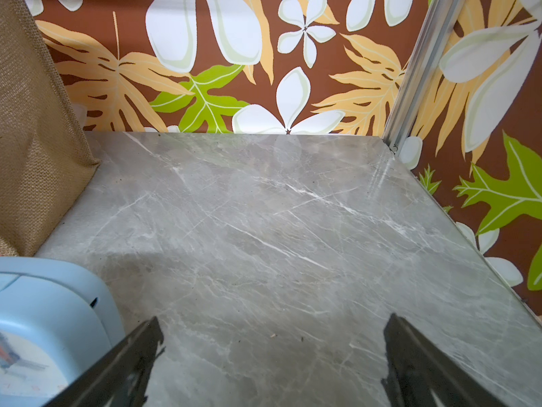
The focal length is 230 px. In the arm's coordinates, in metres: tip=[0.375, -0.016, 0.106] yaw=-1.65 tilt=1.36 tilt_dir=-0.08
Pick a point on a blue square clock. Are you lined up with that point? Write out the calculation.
Blue square clock: at (14, 317)
Where the gripper would land, going straight down: (263, 401)
Gap right in the picture ≈ -0.112 m
Gap up in the picture ≈ 0.005 m
Picture right, in the arm's axes = (cos(yaw), sin(yaw)) = (cos(-1.65), sin(-1.65)) = (-0.079, -0.997)
Picture up, in the arm's axes = (-sin(yaw), cos(yaw)) = (0.997, -0.079)
Move = gap right × picture right + gap up × picture up = -0.112 × (-0.079, -0.997) + 0.005 × (0.997, -0.079) = (0.014, 0.111) m
Target = tip + move = (0.375, -0.016) + (0.014, 0.111) = (0.389, 0.095) m
Length of the move = √(0.014² + 0.111²) = 0.112 m
Lined up (within 0.02 m)? 0.112 ≥ 0.02, so no
